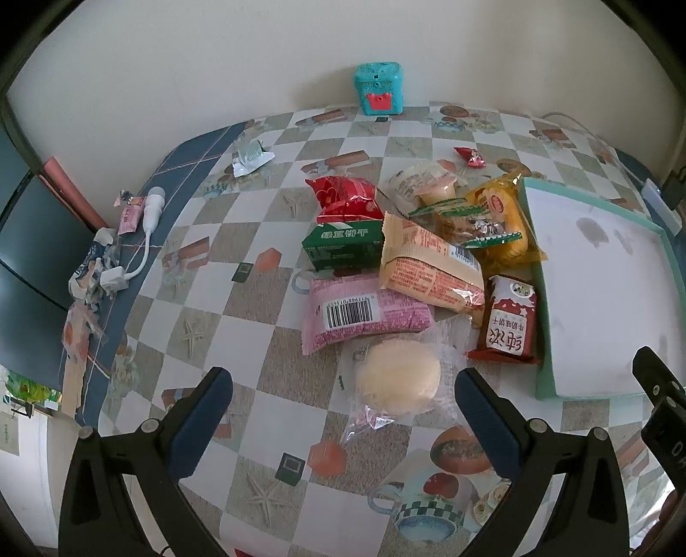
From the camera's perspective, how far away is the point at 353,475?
163mm

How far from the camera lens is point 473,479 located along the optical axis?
142 mm

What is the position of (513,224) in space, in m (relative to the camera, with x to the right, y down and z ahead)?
(0.144, -0.059, 0.182)

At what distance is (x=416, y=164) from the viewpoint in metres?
0.298

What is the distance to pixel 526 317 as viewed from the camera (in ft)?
0.541

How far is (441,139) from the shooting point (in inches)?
12.50

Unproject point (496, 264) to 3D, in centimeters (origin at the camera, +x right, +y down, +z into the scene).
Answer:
(13.6, -2.6, 20.3)

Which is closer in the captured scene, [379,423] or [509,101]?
[379,423]

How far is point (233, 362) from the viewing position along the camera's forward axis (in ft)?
0.742

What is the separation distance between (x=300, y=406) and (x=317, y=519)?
0.098 metres

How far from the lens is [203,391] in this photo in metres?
0.081

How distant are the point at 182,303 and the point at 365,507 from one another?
28.3 cm

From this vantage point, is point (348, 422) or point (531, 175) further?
point (531, 175)

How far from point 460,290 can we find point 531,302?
0.064 meters

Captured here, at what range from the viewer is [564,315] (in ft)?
0.581

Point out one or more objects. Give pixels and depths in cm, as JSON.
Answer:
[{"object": "small red candy", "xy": [471, 156], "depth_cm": 26.7}, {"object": "green box", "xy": [343, 244], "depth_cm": 21.4}, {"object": "yellow pack", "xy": [506, 223], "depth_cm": 17.9}, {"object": "dark red pack", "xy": [509, 321], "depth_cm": 16.8}, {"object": "shallow teal-rimmed box", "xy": [537, 274], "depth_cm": 18.4}, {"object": "pink pack", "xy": [360, 310], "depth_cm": 18.6}]

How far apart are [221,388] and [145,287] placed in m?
0.320

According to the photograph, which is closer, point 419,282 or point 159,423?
point 159,423
